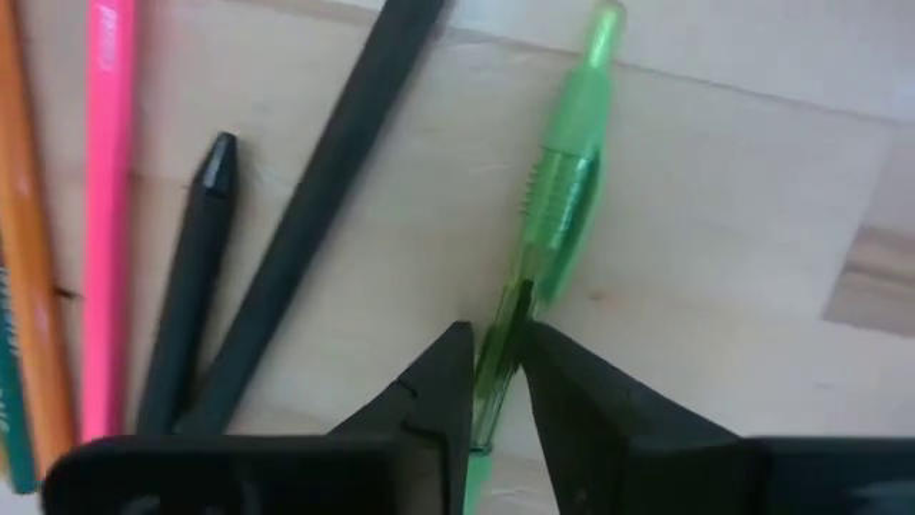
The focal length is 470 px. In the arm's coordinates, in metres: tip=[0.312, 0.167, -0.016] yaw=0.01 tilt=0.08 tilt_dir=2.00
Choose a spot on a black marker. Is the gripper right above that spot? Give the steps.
Black marker: at (323, 215)
Spot straight below the gripper: (504, 339)
Error right in the picture ≈ -0.040 m
Error up in the picture ≈ 0.030 m
Picture right, in the arm's axes = (cos(yaw), sin(yaw)) = (cos(0.01), sin(0.01)) = (1.000, 0.010)
Picture up, in the arm's axes = (-sin(yaw), cos(yaw)) = (-0.010, 1.000)
Move = error right × picture right + error up × picture up = -0.040 × (1.000, 0.010) + 0.030 × (-0.010, 1.000) = (-0.040, 0.030) m
Target = tip + move = (0.312, 0.167) + (-0.040, 0.030) = (0.272, 0.197) m
Distance to move = √((-0.040)² + 0.030²) = 0.050 m
Lined up (within 0.02 m)? 0.050 ≥ 0.02, so no
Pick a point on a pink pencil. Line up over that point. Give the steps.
Pink pencil: at (103, 215)
Spot straight below the gripper: (504, 339)
Error right in the picture ≈ -0.089 m
Error up in the picture ≈ 0.030 m
Picture right, in the arm's axes = (cos(yaw), sin(yaw)) = (cos(0.01), sin(0.01)) = (1.000, 0.010)
Picture up, in the arm's axes = (-sin(yaw), cos(yaw)) = (-0.010, 1.000)
Move = error right × picture right + error up × picture up = -0.089 × (1.000, 0.010) + 0.030 × (-0.010, 1.000) = (-0.089, 0.029) m
Target = tip + move = (0.312, 0.167) + (-0.089, 0.029) = (0.223, 0.196) m
Distance to move = √((-0.089)² + 0.029²) = 0.094 m
Lined up before the move (within 0.02 m)? 0.094 ≥ 0.02, so no
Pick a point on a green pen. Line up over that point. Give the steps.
Green pen: at (565, 186)
Spot straight below the gripper: (504, 339)
Error right in the picture ≈ 0.010 m
Error up in the picture ≈ 0.037 m
Picture right, in the arm's axes = (cos(yaw), sin(yaw)) = (cos(0.01), sin(0.01)) = (1.000, 0.010)
Picture up, in the arm's axes = (-sin(yaw), cos(yaw)) = (-0.010, 1.000)
Move = error right × picture right + error up × picture up = 0.010 × (1.000, 0.010) + 0.037 × (-0.010, 1.000) = (0.010, 0.037) m
Target = tip + move = (0.312, 0.167) + (0.010, 0.037) = (0.322, 0.204) m
Distance to move = √(0.010² + 0.037²) = 0.038 m
Lined up before the move (within 0.02 m)? 0.038 ≥ 0.02, so no
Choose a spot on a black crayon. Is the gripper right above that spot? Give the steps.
Black crayon: at (193, 286)
Spot straight below the gripper: (504, 339)
Error right in the picture ≈ -0.070 m
Error up in the picture ≈ 0.014 m
Picture right, in the arm's axes = (cos(yaw), sin(yaw)) = (cos(0.01), sin(0.01)) = (1.000, 0.010)
Picture up, in the arm's axes = (-sin(yaw), cos(yaw)) = (-0.010, 1.000)
Move = error right × picture right + error up × picture up = -0.070 × (1.000, 0.010) + 0.014 × (-0.010, 1.000) = (-0.070, 0.013) m
Target = tip + move = (0.312, 0.167) + (-0.070, 0.013) = (0.242, 0.180) m
Distance to move = √((-0.070)² + 0.013²) = 0.071 m
Lined up (within 0.02 m)? 0.071 ≥ 0.02, so no
